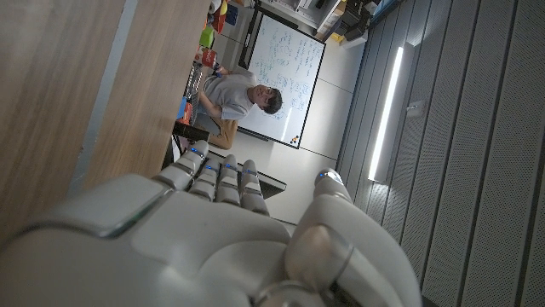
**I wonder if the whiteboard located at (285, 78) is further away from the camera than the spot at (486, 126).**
Yes.

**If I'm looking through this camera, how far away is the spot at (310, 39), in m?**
The range from the camera to the spot at (310, 39) is 2.094 meters.

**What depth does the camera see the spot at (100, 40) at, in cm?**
From where the picture was taken, the spot at (100, 40) is about 17.8 centimeters away.

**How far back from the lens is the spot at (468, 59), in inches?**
The spot at (468, 59) appears at a camera distance of 50.7 inches.

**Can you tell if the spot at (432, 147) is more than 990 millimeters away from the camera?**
Yes.

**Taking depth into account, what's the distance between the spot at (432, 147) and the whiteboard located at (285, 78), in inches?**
The real-world distance between the spot at (432, 147) and the whiteboard located at (285, 78) is approximately 55.6 inches.

